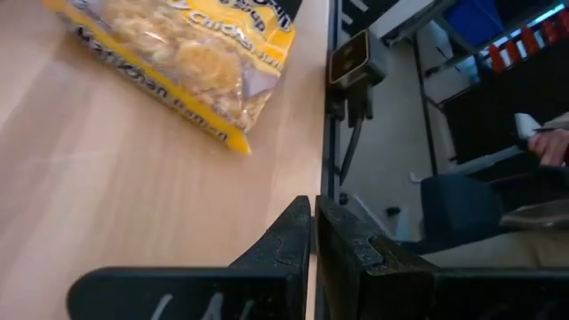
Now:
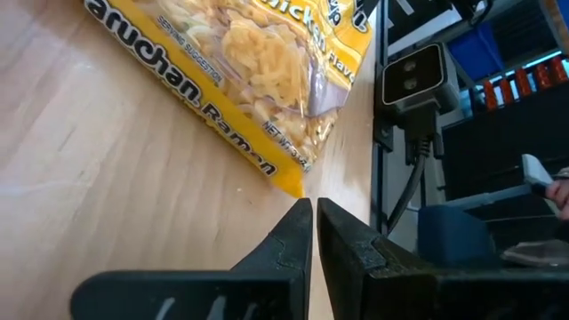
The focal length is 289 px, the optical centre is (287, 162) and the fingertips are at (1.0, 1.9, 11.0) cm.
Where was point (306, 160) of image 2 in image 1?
[244, 126]
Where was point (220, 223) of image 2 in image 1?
[200, 184]
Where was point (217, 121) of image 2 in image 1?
[183, 109]
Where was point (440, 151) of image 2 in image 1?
[370, 113]
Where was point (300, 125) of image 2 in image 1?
[237, 104]
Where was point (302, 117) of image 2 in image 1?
[238, 99]
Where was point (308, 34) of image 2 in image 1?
[236, 42]
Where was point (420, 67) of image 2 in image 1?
[354, 50]
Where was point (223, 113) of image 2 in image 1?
[185, 103]
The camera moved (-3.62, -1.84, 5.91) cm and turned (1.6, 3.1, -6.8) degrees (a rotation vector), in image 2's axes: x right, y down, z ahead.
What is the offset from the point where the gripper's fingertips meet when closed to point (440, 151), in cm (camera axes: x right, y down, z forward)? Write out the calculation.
Same point in image 1: (370, 113)
Lens distortion: small
With the camera's turn undone = (370, 113) rotated by (-1.6, -3.1, 6.8) degrees = (358, 131)
Disparity in x = 358 − 440 = -82 px
Pixels from centre = 358 − 287 = 71 px
Depth = (focal length × move right − pixels from centre × move ahead) ÷ disparity = (289 × (-3.62) − 71 × 5.91) ÷ (-82) = (-1046.18 − 419.61) ÷ (-82) = -1465.79 ÷ (-82) = 17.9 cm
Right of the camera = (x − centre x) × depth ÷ focal length = (440 − 287) × 17.9 ÷ 289 = 9.5 cm
Down from the camera = (y − centre y) × depth ÷ focal length = (151 − 162) × 17.9 ÷ 289 = -0.7 cm
Offset = (right, down, depth) − fingertips = (9.5, -0.7, 17.9) − (1.0, 1.9, 11.0) = (8.5, -2.6, 6.9) cm
Between the fingers? no
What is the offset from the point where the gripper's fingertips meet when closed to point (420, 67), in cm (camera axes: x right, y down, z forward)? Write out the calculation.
Same point in image 1: (354, 50)
Lens distortion: small
With the camera's turn undone = (354, 50) rotated by (-1.6, -3.1, 6.8) degrees = (349, 68)
Disparity in x = 349 − 420 = -71 px
Pixels from centre = 349 − 287 = 62 px
Depth = (focal length × move right − pixels from centre × move ahead) ÷ disparity = (289 × (-3.62) − 62 × 5.91) ÷ (-71) = (-1046.18 − 366.42) ÷ (-71) = -1412.6 ÷ (-71) = 19.9 cm
Right of the camera ≈ 9.4 cm
Down from the camera ≈ -6.7 cm
Offset = (right, down, depth) − fingertips = (9.4, -6.7, 19.9) − (1.0, 1.9, 11.0) = (8.4, -8.6, 8.9) cm
Between the fingers? no
